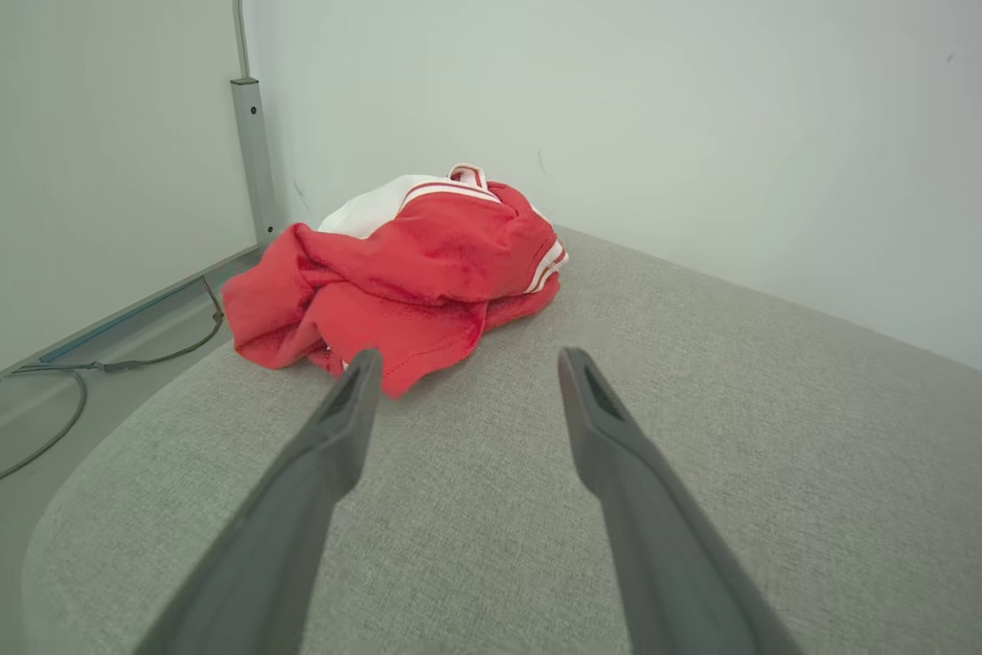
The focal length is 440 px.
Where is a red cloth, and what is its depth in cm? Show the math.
Pixel: (404, 292)
Edges: (235, 338), (565, 255)
Apparent span = √((565 − 235)² + (338 − 255)²) = 340 px
Real span ≈ 21.4 cm
Depth = focal length × real span ÷ apparent span = 440 × 21.4 ÷ 340 = 27.7 cm
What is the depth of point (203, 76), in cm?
63.9
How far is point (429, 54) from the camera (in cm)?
61.2
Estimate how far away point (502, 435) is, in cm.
24.1
